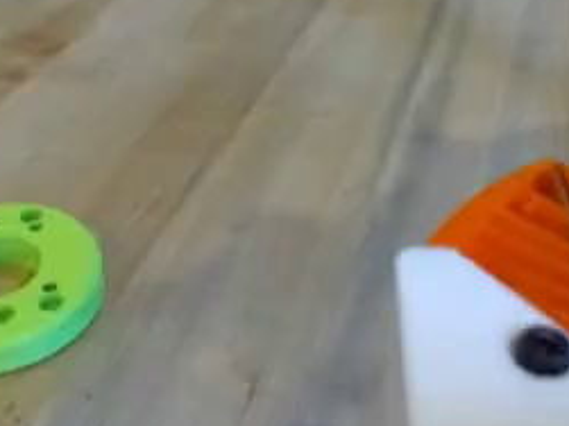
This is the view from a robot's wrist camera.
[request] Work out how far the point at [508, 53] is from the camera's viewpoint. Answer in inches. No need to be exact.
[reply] I'd say 22 inches.
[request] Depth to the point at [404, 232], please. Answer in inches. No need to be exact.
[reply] Approximately 17 inches.
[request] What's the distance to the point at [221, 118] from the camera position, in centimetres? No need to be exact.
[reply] It's roughly 49 centimetres from the lens.
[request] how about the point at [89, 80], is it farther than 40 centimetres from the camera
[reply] yep
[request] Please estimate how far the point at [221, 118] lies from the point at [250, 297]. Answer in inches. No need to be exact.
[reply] My estimate is 6 inches.
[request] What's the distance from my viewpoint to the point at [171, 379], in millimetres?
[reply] The camera is 351 millimetres from the point at [171, 379].
